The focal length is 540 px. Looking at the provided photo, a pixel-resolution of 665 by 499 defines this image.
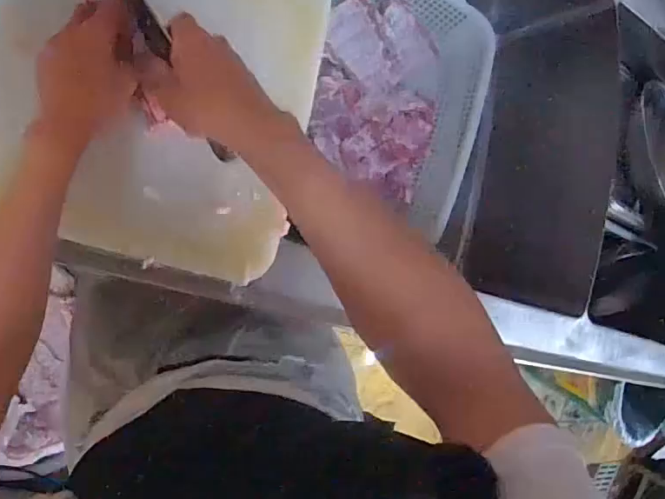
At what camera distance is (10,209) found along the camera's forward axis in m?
0.326

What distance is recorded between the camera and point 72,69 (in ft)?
1.198

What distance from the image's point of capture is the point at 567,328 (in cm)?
73.7

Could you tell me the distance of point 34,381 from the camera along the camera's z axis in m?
1.042

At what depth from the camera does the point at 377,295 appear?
0.365 m

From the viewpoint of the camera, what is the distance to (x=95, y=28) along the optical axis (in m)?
0.378

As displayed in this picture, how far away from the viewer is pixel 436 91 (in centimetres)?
92.5

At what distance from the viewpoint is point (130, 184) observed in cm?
45.8

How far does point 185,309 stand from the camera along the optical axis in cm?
57.0
